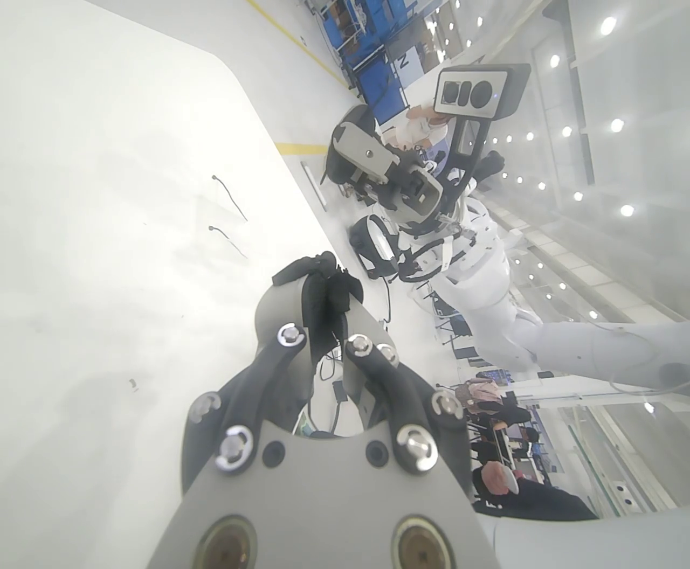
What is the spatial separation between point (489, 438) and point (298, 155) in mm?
4402

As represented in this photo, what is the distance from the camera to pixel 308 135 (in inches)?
100.87

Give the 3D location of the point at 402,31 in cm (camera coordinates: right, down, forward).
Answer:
(130.7, -461.6, 441.9)

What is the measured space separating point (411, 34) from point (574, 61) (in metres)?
2.698

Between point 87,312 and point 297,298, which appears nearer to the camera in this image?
point 297,298

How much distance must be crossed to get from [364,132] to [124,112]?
317mm

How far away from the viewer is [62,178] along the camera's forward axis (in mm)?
224

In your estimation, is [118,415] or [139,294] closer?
[118,415]

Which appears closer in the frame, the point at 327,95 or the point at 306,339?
the point at 306,339

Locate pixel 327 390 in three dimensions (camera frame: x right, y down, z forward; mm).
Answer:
(-28, 687, 1530)

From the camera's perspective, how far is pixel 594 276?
4470 millimetres

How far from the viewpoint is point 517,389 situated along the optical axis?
14.362 ft

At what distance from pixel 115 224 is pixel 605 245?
650.3 cm

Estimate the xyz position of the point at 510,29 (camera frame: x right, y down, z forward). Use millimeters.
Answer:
(3267, -4614, 4386)

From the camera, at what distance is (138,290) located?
0.811 ft

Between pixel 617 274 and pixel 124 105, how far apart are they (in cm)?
659.8

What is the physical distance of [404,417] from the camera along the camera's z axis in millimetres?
65

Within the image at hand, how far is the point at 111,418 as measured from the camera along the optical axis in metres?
0.200

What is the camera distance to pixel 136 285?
0.246 meters

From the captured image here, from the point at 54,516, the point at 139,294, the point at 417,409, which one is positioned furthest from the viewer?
the point at 139,294

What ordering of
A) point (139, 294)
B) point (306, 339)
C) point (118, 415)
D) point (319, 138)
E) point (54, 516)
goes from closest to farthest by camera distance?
point (306, 339) → point (54, 516) → point (118, 415) → point (139, 294) → point (319, 138)

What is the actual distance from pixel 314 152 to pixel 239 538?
289.3cm

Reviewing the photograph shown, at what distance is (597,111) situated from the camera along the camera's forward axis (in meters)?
3.785
